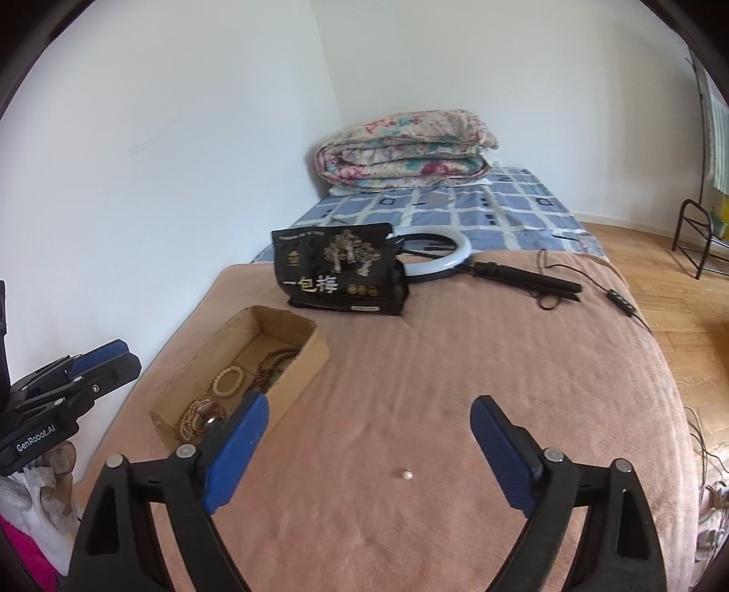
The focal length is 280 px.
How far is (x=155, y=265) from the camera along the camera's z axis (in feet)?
1.67

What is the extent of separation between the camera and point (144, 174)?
429mm

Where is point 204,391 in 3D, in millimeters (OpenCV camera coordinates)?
(-260, 126, 393)

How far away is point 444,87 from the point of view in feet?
3.49

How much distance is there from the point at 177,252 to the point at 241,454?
0.67 m

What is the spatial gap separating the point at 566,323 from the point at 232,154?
3.047 feet

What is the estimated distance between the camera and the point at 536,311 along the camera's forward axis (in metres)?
0.39

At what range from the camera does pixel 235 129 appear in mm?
664

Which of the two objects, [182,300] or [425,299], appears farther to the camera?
[182,300]

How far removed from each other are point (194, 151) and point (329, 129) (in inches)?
34.94

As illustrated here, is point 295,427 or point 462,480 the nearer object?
point 462,480

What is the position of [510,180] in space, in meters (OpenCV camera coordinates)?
(0.655, -0.599, 1.028)

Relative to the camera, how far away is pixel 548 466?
0.06 meters

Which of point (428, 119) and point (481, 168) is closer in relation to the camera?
point (428, 119)

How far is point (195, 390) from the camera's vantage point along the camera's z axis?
380mm

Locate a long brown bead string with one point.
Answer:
[274, 364]

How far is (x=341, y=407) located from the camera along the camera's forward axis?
13.34 inches

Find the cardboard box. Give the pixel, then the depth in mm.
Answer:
(292, 339), 437 mm

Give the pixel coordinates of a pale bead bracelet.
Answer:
[229, 380]

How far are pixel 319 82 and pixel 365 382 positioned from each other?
1.46m
